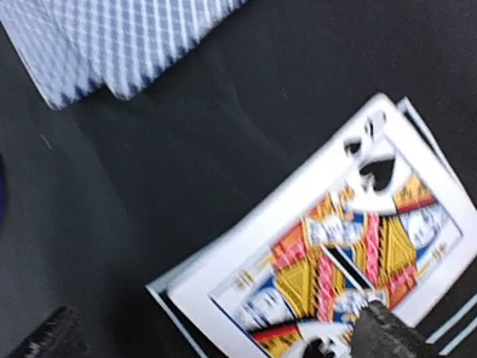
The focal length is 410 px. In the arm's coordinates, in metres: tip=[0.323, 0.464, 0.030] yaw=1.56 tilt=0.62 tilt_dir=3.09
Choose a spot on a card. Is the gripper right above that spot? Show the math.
Card: at (374, 195)
Where the gripper would land: (218, 314)
Error right in the image ≈ 0.047 m
Error up in the image ≈ 0.032 m
Image right, in the arm's axes = (cos(yaw), sin(yaw)) = (cos(1.56), sin(1.56)) = (0.011, 1.000)
Image up, in the arm's axes = (-sin(yaw), cos(yaw)) = (-1.000, 0.011)
Move = error right × image right + error up × image up = 0.047 × (0.011, 1.000) + 0.032 × (-1.000, 0.011) = (-0.031, 0.047) m
Goal = tip + move = (0.323, 0.464) + (-0.031, 0.047) = (0.292, 0.511) m
Length of the move = √((-0.031)² + 0.047²) = 0.056 m
Lined up (within 0.02 m)? 0.056 ≥ 0.02, so no
